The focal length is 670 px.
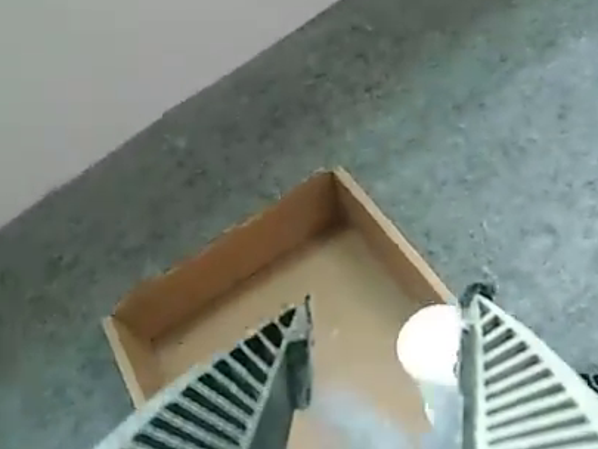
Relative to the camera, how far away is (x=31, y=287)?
17.50 inches

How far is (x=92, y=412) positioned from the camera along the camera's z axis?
37.9 cm

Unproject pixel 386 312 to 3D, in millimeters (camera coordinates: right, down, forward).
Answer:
(48, 48, 362)

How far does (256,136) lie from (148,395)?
19.8cm

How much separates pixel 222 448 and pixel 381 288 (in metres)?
0.28

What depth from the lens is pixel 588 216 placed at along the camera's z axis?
360mm

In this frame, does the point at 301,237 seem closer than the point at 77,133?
Yes

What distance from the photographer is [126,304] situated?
0.36m

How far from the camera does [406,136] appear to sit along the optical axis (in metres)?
0.43

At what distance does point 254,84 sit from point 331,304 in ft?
0.65

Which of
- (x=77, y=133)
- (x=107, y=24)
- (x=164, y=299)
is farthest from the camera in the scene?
(x=77, y=133)

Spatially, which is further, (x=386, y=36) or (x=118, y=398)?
(x=386, y=36)

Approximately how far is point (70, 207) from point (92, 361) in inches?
4.98

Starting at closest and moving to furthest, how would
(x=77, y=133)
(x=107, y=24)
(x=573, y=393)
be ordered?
(x=573, y=393), (x=107, y=24), (x=77, y=133)

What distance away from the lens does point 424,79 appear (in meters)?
0.45

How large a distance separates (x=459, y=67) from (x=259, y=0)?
153 mm

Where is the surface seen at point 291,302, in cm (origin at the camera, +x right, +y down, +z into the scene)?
(-0.4, 4.4, 38.1)

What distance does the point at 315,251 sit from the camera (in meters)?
0.40

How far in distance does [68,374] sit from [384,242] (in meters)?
0.20

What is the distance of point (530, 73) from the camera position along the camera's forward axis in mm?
427

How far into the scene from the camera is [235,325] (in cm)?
38.3

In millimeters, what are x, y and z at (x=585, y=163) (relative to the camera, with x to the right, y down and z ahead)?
(165, -35, 379)
